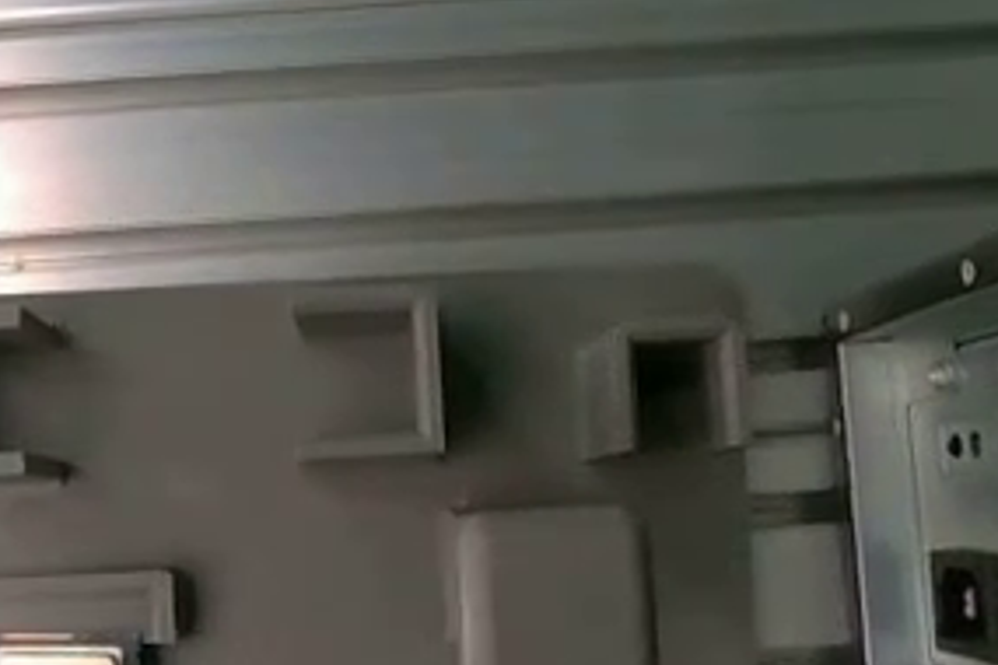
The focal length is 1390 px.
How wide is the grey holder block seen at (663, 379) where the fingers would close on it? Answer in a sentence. The true width of the grey holder block seen at (663, 379) is 0.040 m.
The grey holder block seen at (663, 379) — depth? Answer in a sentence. From the look of it, the grey holder block seen at (663, 379) is 0.340 m from the camera.
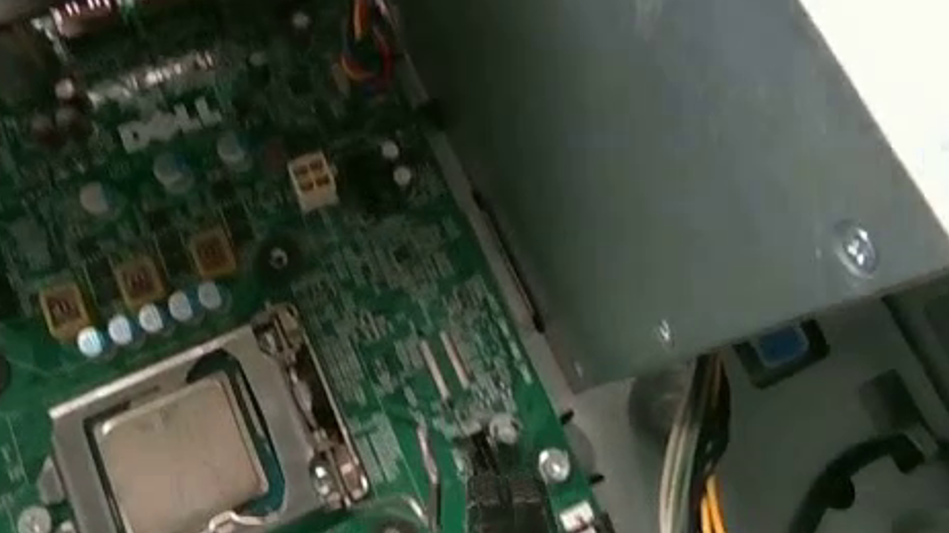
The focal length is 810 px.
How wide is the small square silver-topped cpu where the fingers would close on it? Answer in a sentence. The true width of the small square silver-topped cpu is 0.033 m.
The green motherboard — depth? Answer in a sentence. From the look of it, the green motherboard is 0.214 m from the camera.
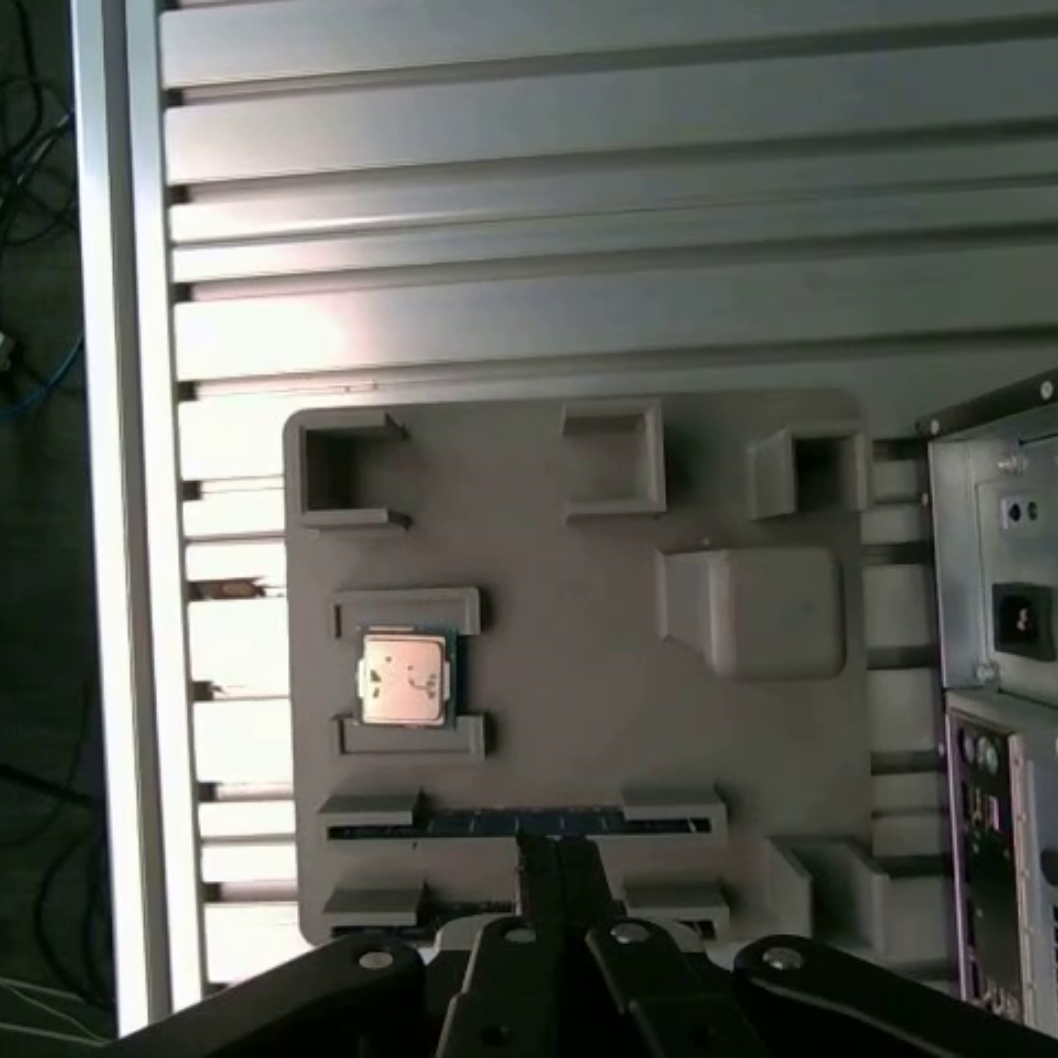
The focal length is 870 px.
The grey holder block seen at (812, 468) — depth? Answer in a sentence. From the look of it, the grey holder block seen at (812, 468) is 0.318 m from the camera.
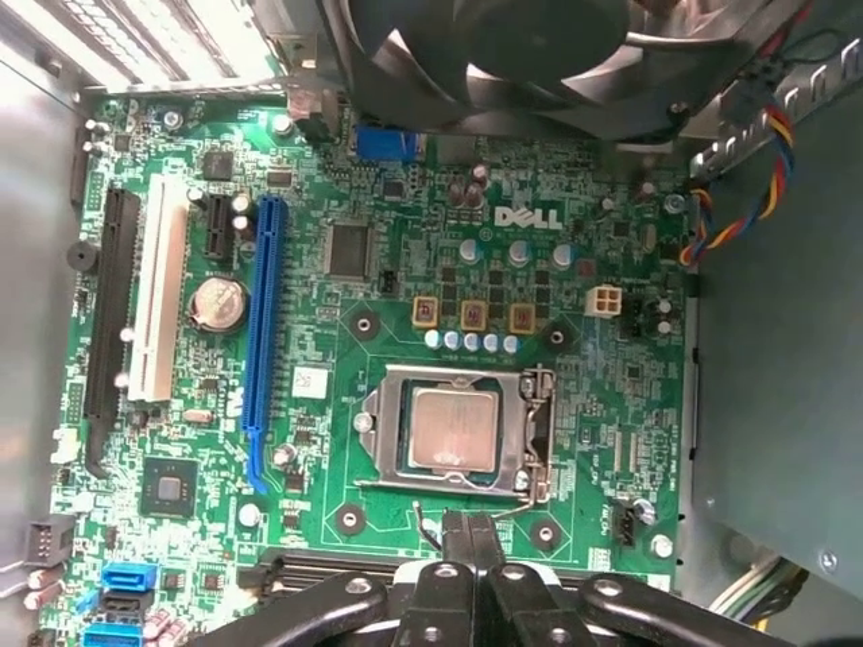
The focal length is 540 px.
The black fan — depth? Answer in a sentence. From the look of it, the black fan is 0.113 m from the camera.
